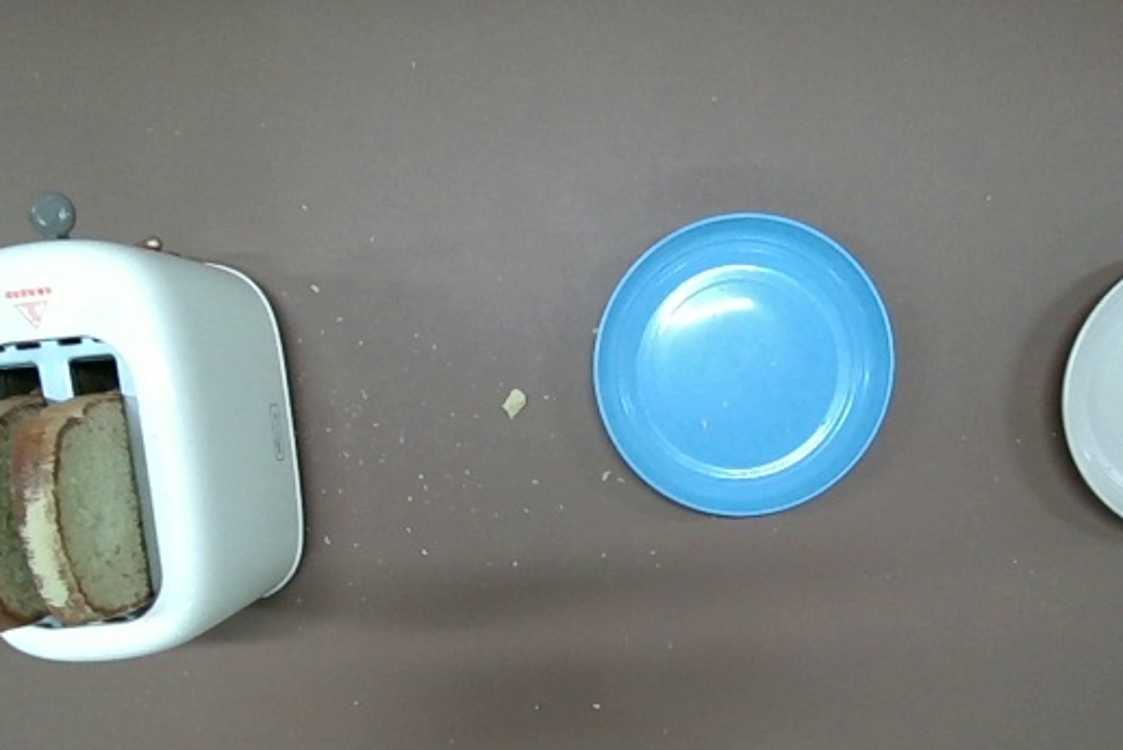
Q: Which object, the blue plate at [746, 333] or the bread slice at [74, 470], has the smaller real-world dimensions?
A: bread slice
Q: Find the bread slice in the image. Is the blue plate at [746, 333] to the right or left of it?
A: right
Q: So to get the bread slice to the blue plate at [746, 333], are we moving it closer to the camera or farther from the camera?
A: farther
